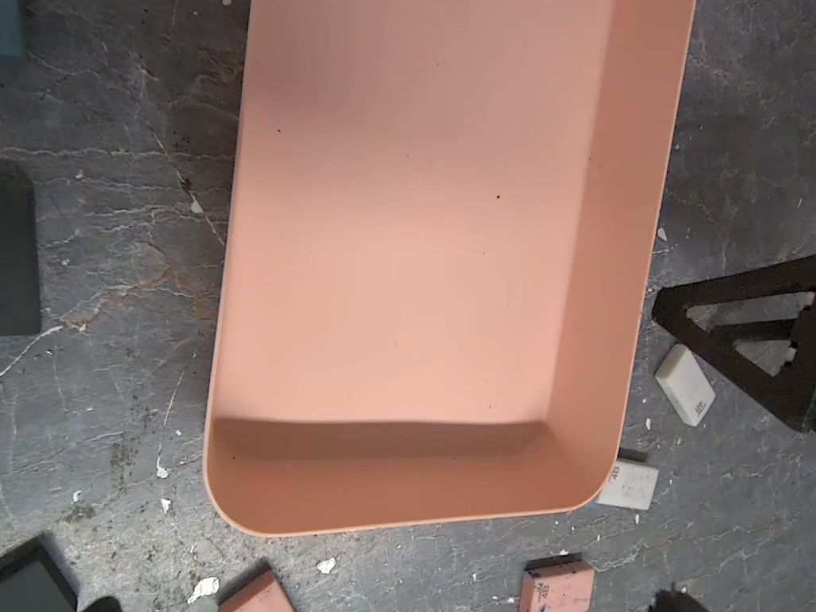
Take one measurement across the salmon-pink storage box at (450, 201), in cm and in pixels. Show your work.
Actual size ≈ 17.7 cm
Edge pixels: (234, 179), (656, 223)
Size in the image = √((656 - 234)² + (223 - 179)²) = 424 px
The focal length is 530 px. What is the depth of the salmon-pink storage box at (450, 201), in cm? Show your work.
Depth = focal length · actual size / size in the image = 530 · 17.7 / 424 = 22.1 cm
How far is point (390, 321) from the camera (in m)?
0.228
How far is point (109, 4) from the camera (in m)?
0.173
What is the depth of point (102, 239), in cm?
18.1
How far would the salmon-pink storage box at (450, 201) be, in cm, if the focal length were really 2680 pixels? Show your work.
Depth = focal length · actual size / size in the image = 2680 · 17.7 / 424 = 111.9 cm
